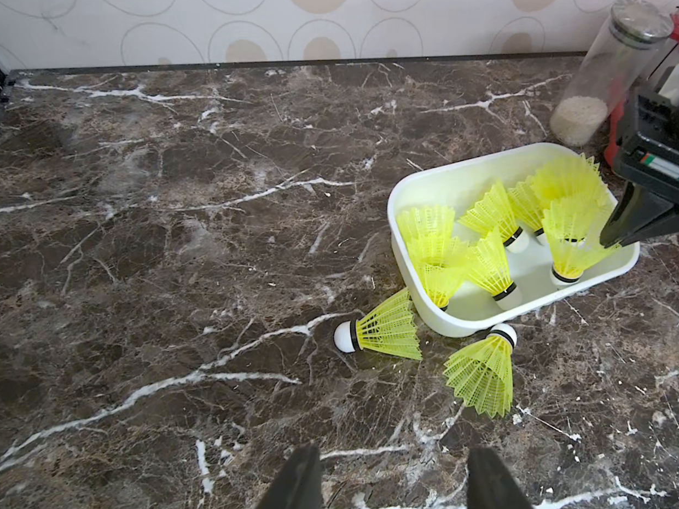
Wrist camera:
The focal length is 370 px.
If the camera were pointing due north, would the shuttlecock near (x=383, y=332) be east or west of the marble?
east
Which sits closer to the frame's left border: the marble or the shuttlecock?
the marble
